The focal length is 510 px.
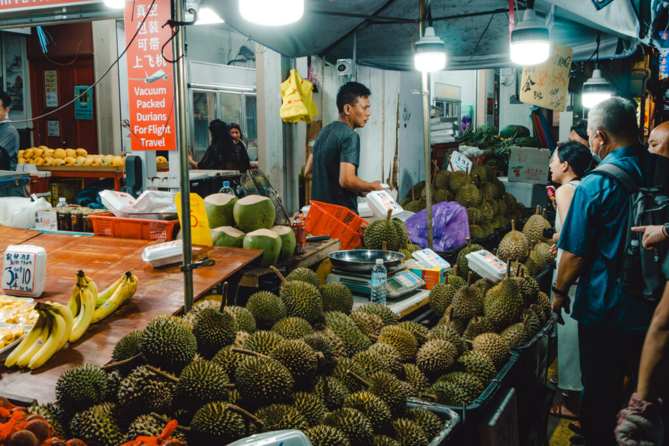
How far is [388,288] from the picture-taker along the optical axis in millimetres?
2930

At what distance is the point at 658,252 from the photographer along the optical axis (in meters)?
2.20

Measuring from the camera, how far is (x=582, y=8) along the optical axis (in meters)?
3.88

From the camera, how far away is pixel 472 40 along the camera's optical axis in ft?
18.2

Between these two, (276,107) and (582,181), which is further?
(276,107)

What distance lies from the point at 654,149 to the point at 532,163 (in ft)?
11.7

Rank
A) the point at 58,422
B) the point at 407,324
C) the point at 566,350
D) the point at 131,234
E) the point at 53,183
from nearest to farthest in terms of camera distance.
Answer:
1. the point at 58,422
2. the point at 407,324
3. the point at 131,234
4. the point at 566,350
5. the point at 53,183

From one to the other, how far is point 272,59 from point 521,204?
3712 mm

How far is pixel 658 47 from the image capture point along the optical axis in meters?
4.36

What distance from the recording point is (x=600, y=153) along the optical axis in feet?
8.69

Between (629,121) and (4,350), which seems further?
(629,121)

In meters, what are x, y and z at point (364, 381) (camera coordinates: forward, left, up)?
(1.67, -0.10, -0.52)

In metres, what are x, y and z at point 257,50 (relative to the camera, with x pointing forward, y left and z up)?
(6.51, 0.98, 2.21)

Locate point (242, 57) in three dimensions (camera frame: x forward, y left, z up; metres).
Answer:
(10.33, 1.88, 3.37)

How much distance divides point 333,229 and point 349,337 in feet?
5.57

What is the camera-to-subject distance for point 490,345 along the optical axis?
226cm

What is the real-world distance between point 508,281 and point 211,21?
3881mm

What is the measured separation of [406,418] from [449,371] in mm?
468

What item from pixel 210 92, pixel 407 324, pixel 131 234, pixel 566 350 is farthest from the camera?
pixel 210 92

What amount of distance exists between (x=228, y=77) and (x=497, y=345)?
7.66 metres

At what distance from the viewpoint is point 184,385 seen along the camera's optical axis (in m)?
1.48

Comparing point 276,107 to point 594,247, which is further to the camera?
point 276,107

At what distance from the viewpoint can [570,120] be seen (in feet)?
30.6
